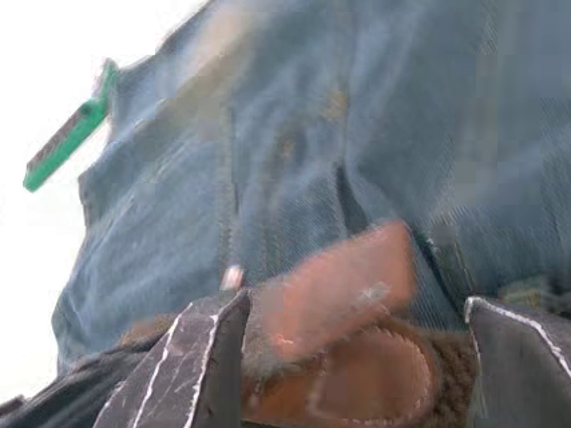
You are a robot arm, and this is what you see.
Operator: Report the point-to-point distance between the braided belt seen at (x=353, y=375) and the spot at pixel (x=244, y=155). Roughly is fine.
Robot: Roughly 168 millimetres.
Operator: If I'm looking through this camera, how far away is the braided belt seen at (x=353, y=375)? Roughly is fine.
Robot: Roughly 120 millimetres from the viewpoint.
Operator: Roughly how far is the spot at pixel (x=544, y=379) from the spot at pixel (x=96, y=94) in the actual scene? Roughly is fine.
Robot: The distance is about 562 millimetres.
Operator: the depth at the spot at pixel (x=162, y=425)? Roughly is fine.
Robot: Somewhere near 62 millimetres.
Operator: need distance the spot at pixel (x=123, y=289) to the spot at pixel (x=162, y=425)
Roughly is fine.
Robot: About 242 millimetres, straight-line.
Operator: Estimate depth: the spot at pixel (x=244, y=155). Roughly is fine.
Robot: That's 270 millimetres.
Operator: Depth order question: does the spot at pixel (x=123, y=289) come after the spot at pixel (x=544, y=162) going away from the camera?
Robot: yes
